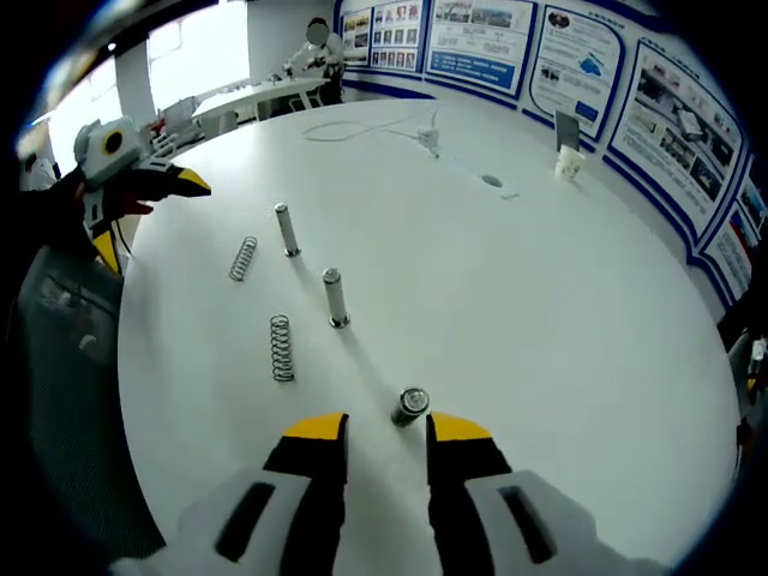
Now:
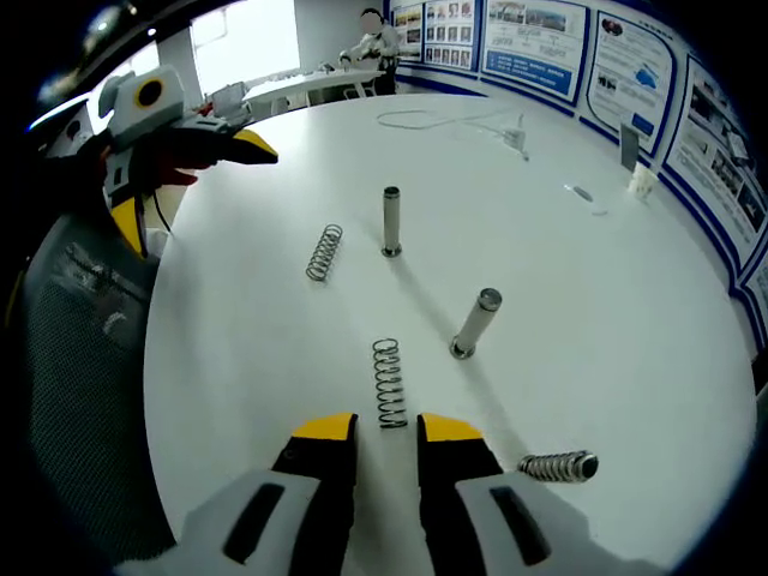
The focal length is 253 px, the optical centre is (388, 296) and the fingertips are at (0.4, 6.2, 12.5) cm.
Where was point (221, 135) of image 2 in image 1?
[169, 174]
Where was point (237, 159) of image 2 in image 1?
[182, 193]
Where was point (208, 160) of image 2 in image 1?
[160, 194]
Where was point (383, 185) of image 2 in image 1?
[304, 197]
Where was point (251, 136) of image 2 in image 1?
[191, 174]
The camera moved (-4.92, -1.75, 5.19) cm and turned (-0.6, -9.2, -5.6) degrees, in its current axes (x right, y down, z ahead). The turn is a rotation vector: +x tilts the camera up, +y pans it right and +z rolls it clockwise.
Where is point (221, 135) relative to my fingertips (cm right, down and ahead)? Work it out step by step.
Same point in image 1: (169, 174)
Lens distortion: too large to triangulate
Depth by eye ≈ 14.4 cm
Right of the camera ≈ -13.9 cm
Down from the camera ≈ -13.5 cm
From the fingertips = (right, down, depth) - fingertips = (-13.9, -13.5, 14.4) - (0.4, 6.2, 12.5) = (-14.3, -19.7, 1.9) cm
Between the fingers? no
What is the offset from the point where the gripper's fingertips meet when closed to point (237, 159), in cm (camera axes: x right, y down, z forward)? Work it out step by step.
Same point in image 1: (182, 193)
Lens distortion: too large to triangulate
Depth by eye ≈ 16.0 cm
Right of the camera ≈ -12.6 cm
Down from the camera ≈ -11.5 cm
From the fingertips = (right, down, depth) - fingertips = (-12.6, -11.5, 16.0) - (0.4, 6.2, 12.5) = (-13.0, -17.7, 3.5) cm
Between the fingers? no
